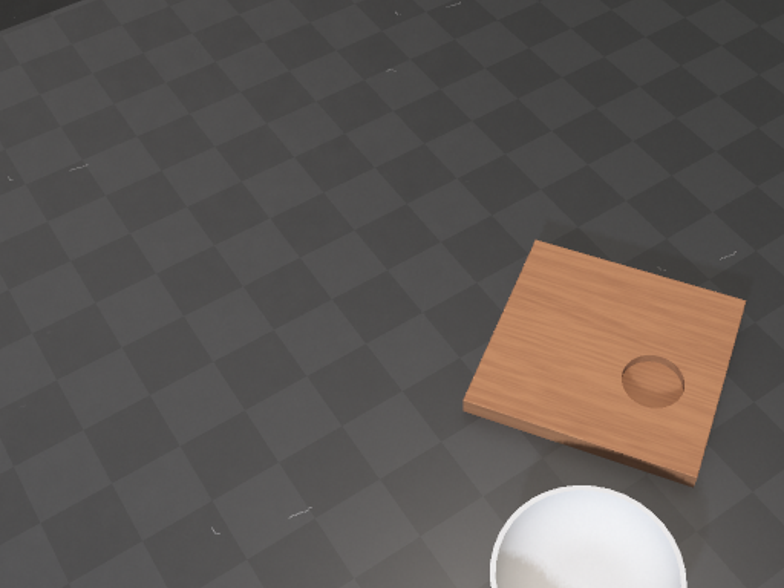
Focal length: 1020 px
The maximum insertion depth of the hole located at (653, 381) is 0.007m.
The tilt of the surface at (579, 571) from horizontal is 0°.
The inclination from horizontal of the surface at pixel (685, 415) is 0°.
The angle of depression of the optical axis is 53°.
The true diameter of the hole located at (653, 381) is 0.039m.
